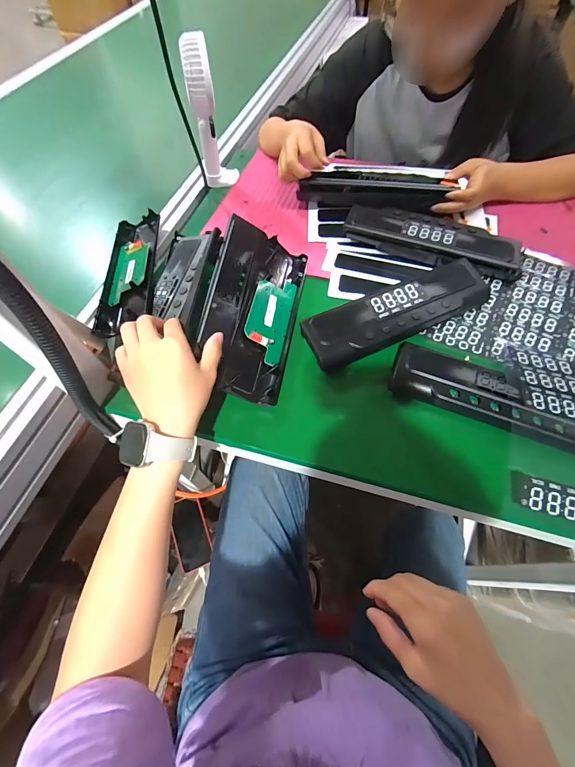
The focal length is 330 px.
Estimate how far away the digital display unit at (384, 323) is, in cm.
43.0
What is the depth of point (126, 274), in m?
0.467
